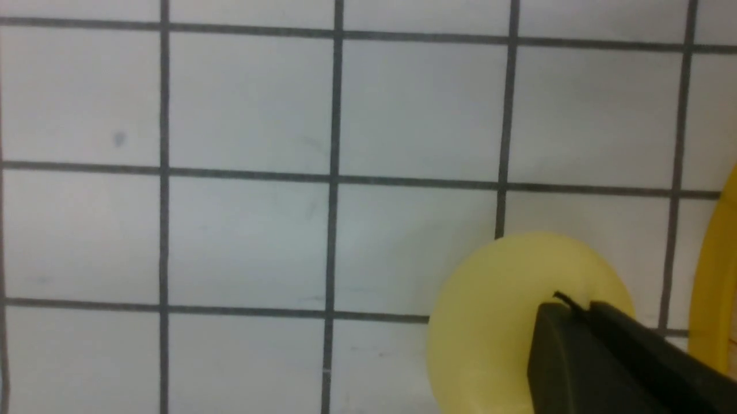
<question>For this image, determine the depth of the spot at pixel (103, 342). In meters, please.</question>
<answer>roughly 0.151m</answer>
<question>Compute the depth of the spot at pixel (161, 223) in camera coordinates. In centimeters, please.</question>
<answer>roughly 14.8cm</answer>
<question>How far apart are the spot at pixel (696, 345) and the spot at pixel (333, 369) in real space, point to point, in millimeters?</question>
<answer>roughly 102mm</answer>
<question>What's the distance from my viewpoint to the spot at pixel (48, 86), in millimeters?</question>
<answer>roughly 145mm</answer>
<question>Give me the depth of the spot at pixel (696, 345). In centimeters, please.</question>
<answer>roughly 14.6cm</answer>
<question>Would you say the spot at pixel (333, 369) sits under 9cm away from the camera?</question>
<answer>no</answer>
